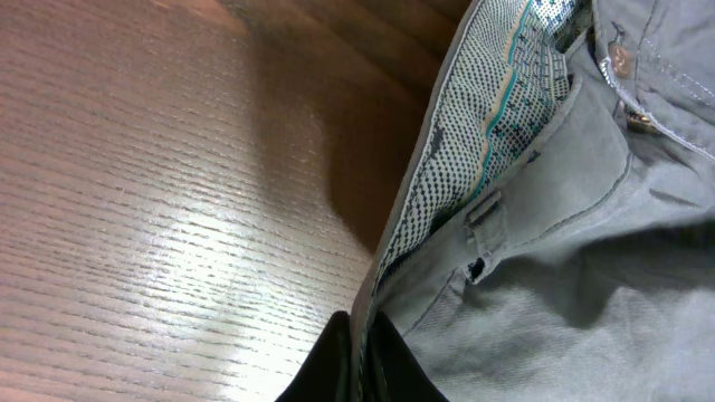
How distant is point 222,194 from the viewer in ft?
0.50

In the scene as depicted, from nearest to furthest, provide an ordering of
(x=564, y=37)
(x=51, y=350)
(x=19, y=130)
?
1. (x=19, y=130)
2. (x=51, y=350)
3. (x=564, y=37)

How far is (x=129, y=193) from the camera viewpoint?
14.5 centimetres

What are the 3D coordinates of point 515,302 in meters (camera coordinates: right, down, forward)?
(0.082, 0.053, 0.189)

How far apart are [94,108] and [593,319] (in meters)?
0.26

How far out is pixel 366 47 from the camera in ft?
0.49

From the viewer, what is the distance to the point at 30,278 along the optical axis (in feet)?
0.47

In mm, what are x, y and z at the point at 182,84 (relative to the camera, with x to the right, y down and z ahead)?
(-68, -45, 139)

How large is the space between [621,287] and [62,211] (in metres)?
0.28

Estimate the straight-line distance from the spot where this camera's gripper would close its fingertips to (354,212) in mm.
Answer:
77

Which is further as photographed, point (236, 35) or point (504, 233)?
point (504, 233)

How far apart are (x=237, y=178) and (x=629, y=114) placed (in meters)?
0.20

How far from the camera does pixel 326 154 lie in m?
0.16

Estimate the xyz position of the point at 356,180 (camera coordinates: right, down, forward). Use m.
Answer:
(-0.001, -0.009, 0.163)

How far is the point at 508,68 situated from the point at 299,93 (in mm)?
97

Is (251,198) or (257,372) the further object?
(257,372)

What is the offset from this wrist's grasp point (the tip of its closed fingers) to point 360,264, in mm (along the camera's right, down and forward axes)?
(1, -4, 78)

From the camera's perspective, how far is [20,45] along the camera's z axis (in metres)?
0.13

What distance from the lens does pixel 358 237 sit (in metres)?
0.17

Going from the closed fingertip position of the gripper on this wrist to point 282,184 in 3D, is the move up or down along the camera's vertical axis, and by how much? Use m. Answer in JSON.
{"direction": "up", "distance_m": 0.041}

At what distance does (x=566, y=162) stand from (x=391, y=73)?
9.8cm

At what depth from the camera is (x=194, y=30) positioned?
0.444 feet

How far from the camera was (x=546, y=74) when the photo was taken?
17.5cm

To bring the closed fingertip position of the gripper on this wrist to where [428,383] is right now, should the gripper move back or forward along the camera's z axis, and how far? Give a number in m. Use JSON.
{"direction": "back", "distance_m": 0.036}

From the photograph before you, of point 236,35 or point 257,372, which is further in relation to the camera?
point 257,372

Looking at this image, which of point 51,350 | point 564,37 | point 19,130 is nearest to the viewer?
point 19,130

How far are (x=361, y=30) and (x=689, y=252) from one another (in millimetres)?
235
